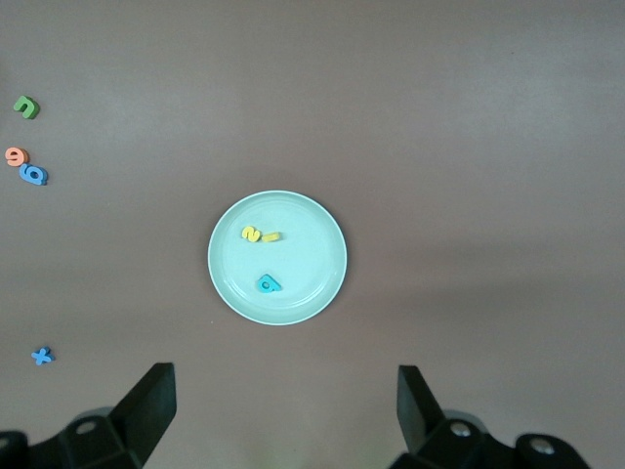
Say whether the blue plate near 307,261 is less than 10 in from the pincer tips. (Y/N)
N
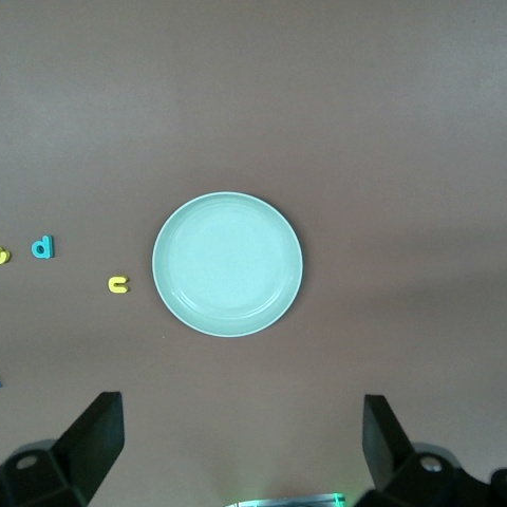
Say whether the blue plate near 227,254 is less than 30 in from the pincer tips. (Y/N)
Y
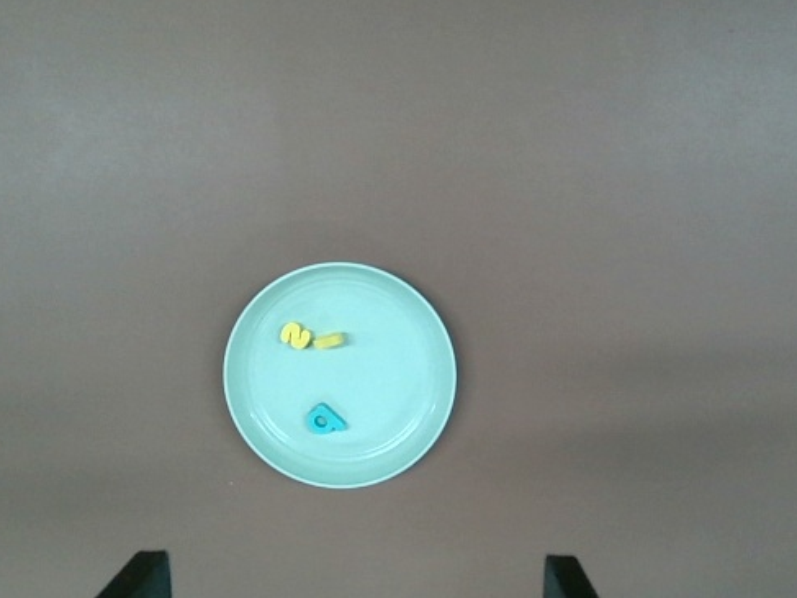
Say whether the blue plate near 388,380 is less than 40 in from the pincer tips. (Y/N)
Y
